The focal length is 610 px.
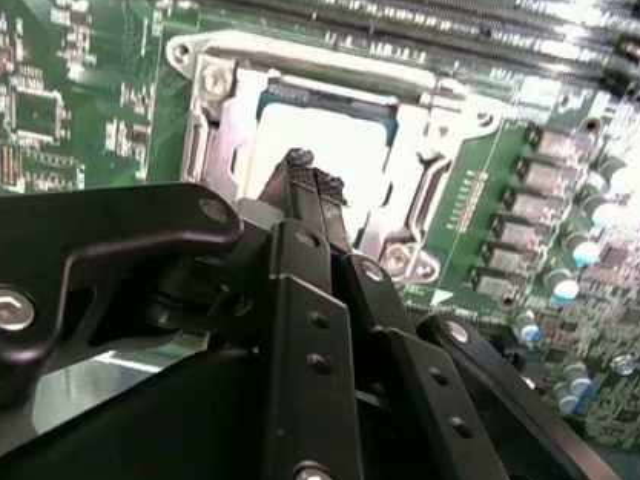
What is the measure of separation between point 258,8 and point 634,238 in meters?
0.14

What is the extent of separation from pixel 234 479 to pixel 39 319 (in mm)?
29

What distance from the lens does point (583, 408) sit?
0.25 m

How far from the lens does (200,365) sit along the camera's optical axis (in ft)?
0.27

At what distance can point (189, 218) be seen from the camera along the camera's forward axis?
0.341ft

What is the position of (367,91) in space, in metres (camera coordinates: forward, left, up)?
(0.184, -0.014, 0.044)

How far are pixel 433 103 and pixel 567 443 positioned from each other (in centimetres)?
11.2

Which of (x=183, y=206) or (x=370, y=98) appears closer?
(x=183, y=206)

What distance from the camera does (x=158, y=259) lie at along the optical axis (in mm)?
100

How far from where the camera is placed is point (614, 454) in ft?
0.84

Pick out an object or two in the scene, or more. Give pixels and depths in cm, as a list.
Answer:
- cpu (326, 128): 18.5 cm

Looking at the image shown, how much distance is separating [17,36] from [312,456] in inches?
6.67

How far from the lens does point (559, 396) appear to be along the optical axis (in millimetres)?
237

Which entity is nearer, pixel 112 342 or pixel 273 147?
pixel 112 342

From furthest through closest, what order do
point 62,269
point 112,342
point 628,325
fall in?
1. point 628,325
2. point 112,342
3. point 62,269

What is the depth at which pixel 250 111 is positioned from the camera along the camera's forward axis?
7.21 inches

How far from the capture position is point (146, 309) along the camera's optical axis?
10.4cm

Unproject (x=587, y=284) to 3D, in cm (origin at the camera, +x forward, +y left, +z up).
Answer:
(22.0, -9.1, -1.5)
